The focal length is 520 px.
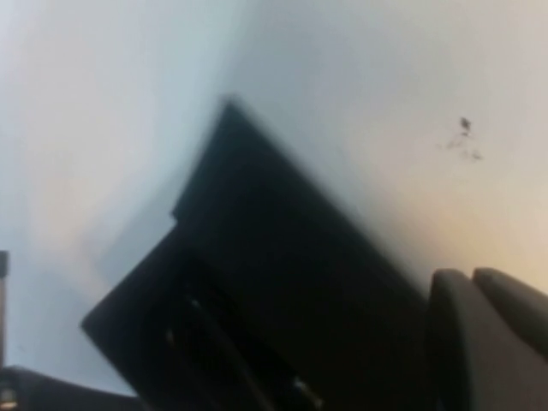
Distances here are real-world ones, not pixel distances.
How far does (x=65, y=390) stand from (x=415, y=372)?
0.458 feet

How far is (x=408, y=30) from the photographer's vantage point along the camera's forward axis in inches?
8.22

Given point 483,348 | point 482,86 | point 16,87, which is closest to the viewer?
point 483,348

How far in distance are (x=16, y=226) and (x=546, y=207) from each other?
0.851 ft

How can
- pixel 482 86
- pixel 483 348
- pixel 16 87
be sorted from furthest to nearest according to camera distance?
pixel 16 87, pixel 482 86, pixel 483 348

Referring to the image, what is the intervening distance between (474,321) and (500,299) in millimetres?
13

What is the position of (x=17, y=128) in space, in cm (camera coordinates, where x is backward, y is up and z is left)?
(-28.2, 4.7, 13.7)

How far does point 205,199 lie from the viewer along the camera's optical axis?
251 millimetres

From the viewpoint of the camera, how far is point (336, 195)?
0.222 meters

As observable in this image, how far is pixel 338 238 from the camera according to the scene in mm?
228

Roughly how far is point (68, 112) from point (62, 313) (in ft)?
0.345

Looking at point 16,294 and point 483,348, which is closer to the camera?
point 483,348

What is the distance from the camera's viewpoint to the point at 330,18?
219mm

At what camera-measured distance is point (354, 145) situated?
219 mm

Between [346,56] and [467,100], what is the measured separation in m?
0.052

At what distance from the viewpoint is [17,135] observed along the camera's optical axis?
28.3cm

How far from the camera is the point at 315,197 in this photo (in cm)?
22.6

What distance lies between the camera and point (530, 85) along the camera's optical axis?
0.194 meters

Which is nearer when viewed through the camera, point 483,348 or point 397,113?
point 483,348

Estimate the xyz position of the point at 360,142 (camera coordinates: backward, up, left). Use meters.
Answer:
(-0.218, 0.031, -0.037)

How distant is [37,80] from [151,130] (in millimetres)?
74

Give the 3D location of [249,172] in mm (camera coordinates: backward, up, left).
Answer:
(-243, 21, 11)
